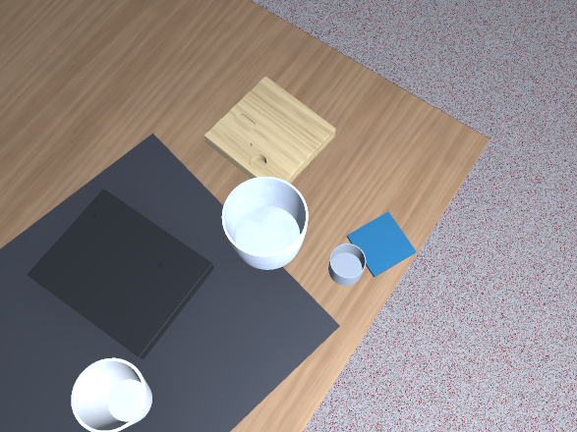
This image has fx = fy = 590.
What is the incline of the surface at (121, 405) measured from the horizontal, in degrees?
0 degrees
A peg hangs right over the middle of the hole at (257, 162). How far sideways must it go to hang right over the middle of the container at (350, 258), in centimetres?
16.8 centimeters
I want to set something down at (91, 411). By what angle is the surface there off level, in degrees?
81 degrees
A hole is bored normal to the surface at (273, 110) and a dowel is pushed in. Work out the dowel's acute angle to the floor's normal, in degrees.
0 degrees
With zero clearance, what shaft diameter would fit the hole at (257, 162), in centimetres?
2.2 centimeters
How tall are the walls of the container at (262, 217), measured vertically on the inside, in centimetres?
6.7 centimeters
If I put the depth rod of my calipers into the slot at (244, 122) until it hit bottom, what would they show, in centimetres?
0.3 centimeters
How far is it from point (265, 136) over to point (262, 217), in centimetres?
10.3 centimeters
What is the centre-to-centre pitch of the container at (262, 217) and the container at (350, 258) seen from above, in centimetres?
10.1 centimeters
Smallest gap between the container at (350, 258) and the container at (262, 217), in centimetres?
3.5 centimeters
